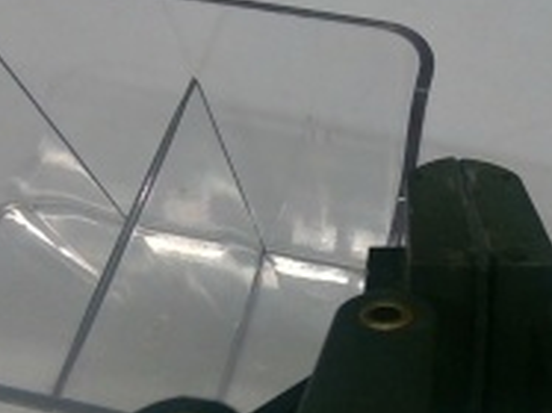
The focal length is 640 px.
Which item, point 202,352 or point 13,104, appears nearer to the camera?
point 202,352

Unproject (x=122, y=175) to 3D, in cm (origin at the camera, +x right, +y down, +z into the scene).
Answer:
(-4.6, -1.0, 21.2)

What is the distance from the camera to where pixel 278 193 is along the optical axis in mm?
201

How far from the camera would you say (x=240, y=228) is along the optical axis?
0.647ft

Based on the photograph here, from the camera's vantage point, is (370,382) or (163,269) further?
(163,269)

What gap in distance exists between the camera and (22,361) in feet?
0.617

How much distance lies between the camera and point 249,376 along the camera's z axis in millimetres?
176

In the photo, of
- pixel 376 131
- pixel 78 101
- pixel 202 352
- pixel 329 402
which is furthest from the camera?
pixel 78 101

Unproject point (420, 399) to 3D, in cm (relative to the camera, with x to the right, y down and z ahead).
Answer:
(1.3, 1.8, 5.8)

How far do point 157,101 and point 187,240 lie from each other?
5.4 cm

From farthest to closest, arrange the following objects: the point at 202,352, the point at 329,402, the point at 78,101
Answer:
the point at 78,101, the point at 202,352, the point at 329,402

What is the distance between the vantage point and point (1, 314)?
0.641 feet

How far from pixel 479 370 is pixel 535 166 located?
0.131 metres

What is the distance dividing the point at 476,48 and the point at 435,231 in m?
0.153

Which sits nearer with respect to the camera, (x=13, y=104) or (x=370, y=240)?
(x=370, y=240)

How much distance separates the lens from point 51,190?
0.213 meters

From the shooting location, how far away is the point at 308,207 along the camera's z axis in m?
0.197

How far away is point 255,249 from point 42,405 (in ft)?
0.219

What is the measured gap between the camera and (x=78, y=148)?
0.219 metres

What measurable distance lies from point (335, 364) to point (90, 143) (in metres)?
0.171

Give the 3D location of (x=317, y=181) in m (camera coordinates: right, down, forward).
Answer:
(0.014, -0.008, 0.201)

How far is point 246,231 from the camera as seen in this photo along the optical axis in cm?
19.7

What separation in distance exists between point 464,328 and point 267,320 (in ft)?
0.359
